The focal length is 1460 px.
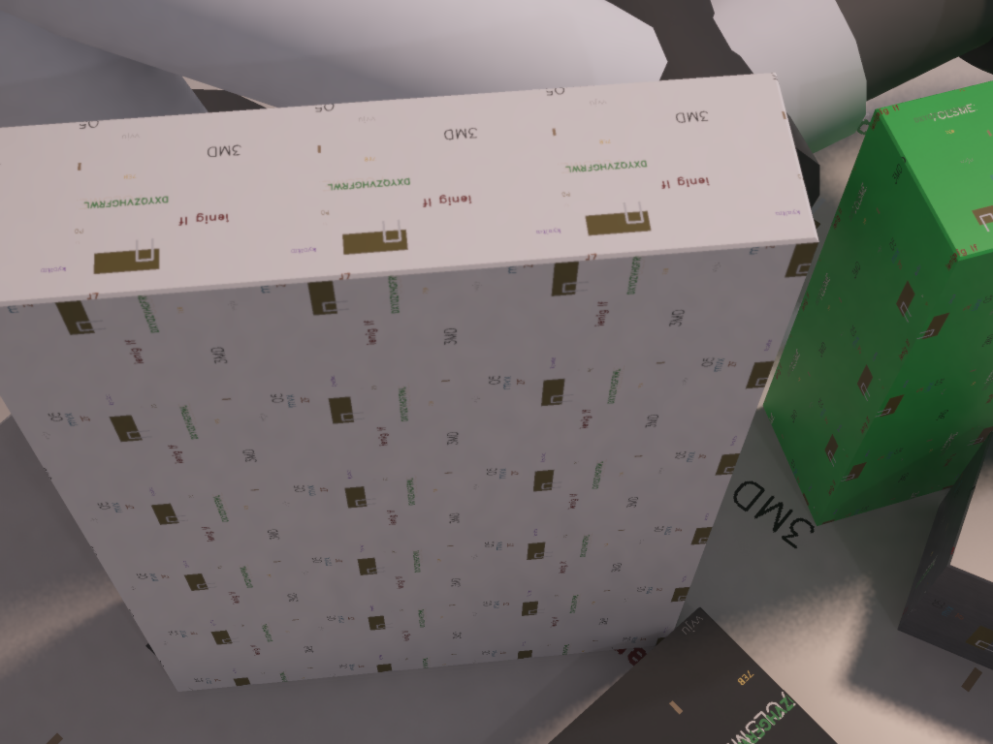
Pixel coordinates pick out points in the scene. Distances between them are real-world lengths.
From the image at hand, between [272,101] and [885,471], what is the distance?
29.2cm

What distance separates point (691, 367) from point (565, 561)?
0.437ft

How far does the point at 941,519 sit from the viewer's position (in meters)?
0.594

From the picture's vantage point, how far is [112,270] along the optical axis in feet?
1.069

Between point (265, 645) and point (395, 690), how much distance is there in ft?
0.213

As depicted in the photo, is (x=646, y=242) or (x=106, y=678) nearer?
(x=646, y=242)

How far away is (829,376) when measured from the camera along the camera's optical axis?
1.823 ft

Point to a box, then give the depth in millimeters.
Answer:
[400, 362], 362 millimeters

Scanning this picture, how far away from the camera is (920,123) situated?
0.459m

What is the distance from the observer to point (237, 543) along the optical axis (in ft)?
1.480

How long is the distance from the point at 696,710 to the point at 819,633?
0.071 metres

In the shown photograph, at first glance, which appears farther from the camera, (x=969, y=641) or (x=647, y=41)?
(x=969, y=641)

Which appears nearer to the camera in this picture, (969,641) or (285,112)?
(285,112)

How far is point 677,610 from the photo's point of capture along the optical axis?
1.806 ft

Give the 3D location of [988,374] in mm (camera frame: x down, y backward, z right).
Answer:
(1, -522, 176)

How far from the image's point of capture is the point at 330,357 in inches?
14.04

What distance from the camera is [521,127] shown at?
347mm

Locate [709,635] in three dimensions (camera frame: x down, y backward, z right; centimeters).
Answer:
(10.2, -56.7, 8.3)
